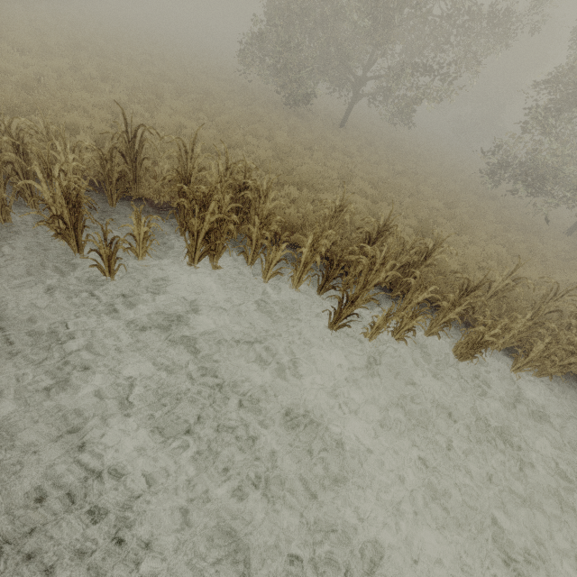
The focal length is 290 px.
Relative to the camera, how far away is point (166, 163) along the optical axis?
8.30 m

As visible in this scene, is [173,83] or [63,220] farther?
[173,83]

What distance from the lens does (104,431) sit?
3549 millimetres

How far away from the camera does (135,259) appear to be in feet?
18.9

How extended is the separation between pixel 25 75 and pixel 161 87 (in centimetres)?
699

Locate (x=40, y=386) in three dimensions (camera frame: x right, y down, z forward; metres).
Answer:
(-3.16, 1.25, 3.67)

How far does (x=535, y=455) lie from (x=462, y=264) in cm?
604

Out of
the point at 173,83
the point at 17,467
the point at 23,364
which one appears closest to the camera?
the point at 17,467

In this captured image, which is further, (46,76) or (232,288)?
(46,76)

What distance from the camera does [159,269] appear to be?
227 inches

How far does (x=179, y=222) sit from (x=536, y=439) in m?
8.46

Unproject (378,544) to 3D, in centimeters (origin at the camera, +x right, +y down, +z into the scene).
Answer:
(114, 325, 367)

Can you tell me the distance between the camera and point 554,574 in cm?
404

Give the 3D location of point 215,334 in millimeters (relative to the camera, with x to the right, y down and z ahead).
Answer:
(-1302, 807, 5113)

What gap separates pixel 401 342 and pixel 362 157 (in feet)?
43.5

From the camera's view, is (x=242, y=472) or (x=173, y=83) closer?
(x=242, y=472)

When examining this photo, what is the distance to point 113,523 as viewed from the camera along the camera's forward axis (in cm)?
301

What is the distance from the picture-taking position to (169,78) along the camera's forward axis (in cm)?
1558

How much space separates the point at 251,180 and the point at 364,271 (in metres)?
3.05

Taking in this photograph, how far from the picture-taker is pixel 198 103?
44.8 ft

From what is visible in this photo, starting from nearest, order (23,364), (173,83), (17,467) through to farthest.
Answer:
1. (17,467)
2. (23,364)
3. (173,83)

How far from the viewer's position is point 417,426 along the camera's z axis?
5.07 metres
